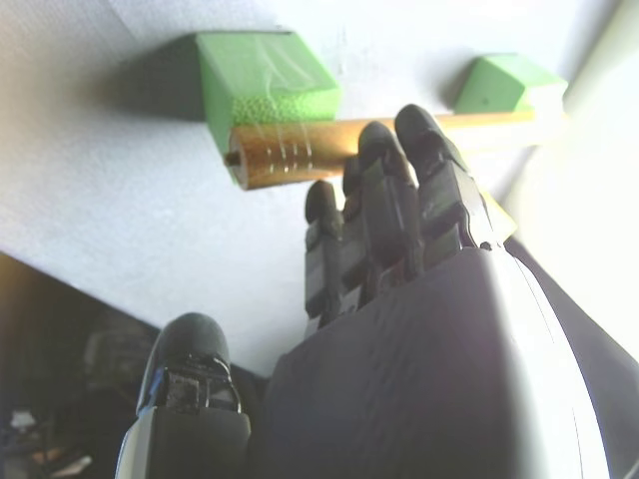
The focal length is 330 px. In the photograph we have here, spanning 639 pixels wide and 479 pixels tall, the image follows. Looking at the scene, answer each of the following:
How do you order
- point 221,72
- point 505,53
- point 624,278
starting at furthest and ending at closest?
point 624,278 → point 505,53 → point 221,72

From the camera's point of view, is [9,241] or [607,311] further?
[607,311]

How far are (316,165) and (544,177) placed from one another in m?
0.50

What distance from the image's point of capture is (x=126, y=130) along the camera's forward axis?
0.21 meters

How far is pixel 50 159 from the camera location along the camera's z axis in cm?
20.1

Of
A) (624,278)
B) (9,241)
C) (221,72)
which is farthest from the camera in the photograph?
(624,278)

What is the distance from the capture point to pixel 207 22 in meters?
0.19

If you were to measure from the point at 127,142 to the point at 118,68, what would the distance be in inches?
1.85

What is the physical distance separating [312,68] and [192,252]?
8.62 inches

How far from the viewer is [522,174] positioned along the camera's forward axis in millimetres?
545

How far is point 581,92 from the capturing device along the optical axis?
1.416 ft

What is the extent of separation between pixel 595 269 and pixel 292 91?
521 millimetres

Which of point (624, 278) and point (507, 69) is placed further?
point (624, 278)

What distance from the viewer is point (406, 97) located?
0.30m

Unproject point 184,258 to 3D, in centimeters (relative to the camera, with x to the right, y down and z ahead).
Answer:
(-15.1, 0.4, 31.5)

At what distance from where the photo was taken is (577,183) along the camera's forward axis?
468mm

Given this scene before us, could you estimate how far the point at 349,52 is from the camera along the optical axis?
0.24 meters

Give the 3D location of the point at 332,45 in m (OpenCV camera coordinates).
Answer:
(-0.006, -0.148, 0.231)

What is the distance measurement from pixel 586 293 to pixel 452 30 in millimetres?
431

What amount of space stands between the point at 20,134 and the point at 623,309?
0.65m

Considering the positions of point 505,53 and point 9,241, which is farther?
point 505,53

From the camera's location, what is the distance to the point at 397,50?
0.26 m

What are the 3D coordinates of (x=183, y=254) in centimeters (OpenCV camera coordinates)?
(-15.0, 0.0, 31.1)
